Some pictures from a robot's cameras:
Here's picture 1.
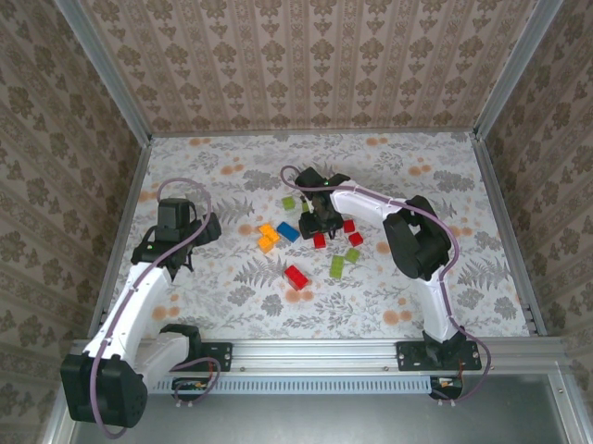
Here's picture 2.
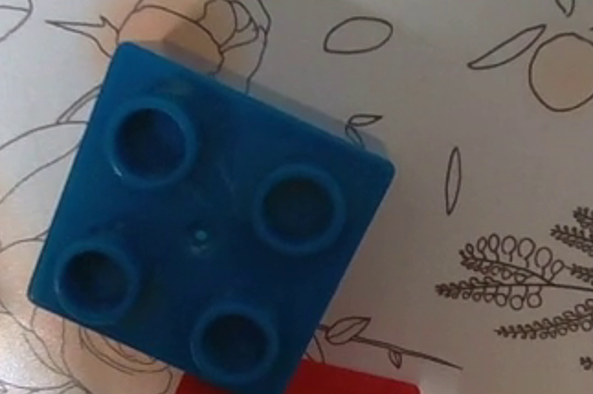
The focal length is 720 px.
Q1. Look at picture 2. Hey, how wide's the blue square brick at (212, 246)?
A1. 3 cm

